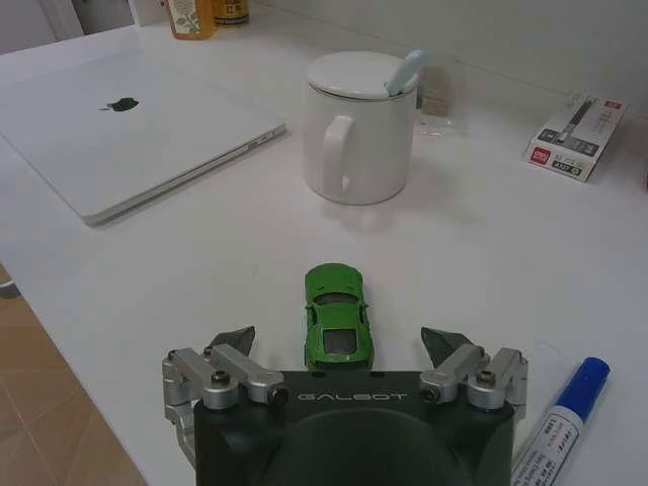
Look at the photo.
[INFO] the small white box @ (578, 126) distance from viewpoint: 38.5 centimeters
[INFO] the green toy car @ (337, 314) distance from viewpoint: 22.3 centimeters
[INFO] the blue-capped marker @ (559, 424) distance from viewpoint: 19.5 centimeters
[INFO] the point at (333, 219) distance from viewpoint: 31.7 centimeters
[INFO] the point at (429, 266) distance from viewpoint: 28.2 centimeters
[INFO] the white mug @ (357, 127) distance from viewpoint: 27.9 centimeters
